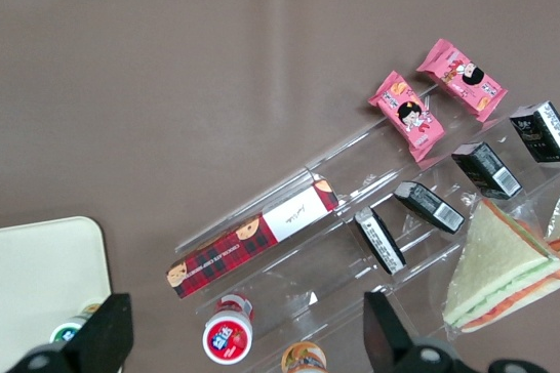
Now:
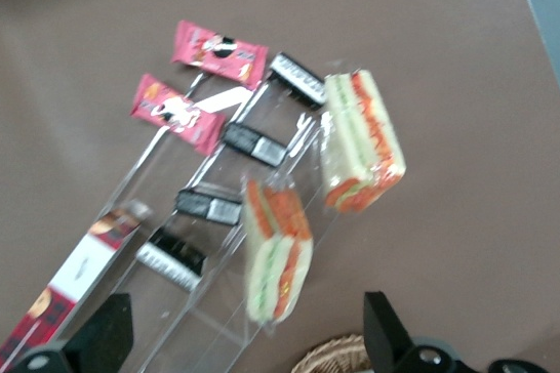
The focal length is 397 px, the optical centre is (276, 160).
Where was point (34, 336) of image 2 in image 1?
[230, 255]
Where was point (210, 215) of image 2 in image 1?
[436, 215]
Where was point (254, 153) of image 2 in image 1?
[494, 177]
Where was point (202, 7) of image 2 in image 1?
[448, 33]
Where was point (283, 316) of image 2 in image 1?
[473, 329]
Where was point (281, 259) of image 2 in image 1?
[535, 278]
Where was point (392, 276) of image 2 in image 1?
[522, 336]
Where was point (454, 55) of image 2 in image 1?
out of view
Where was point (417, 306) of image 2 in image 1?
out of view
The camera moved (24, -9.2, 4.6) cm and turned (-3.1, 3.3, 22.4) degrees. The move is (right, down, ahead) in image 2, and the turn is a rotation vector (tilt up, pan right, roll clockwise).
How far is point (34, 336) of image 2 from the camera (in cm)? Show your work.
Match in image 1: (230, 255)
Lens distortion: small
Corrected for the turn = (230, 255) rotated by (3.1, -3.3, -22.4) degrees = (243, 248)
Parallax in x = 243 − 34 = 209 px
Pixels from centre = 243 − 276 = -33 px
Depth = (focal length × move right − pixels from centre × move ahead) / parallax = (397 × 24 − (-33) × 4.6) / 209 = (9528 − (-151.8)) / 209 = 9679.8 / 209 = 46.3 cm
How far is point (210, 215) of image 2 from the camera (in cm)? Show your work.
Match in image 1: (436, 215)
Lens distortion: small
Corrected for the turn = (436, 215) rotated by (3.1, -3.3, -22.4) degrees = (415, 134)
Parallax in x = 415 − 210 = 205 px
Pixels from centre = 415 − 276 = 139 px
Depth = (focal length × move right − pixels from centre × move ahead) / parallax = (397 × 24 − 139 × 4.6) / 205 = (9528 − 639.4) / 205 = 8888.6 / 205 = 43.4 cm
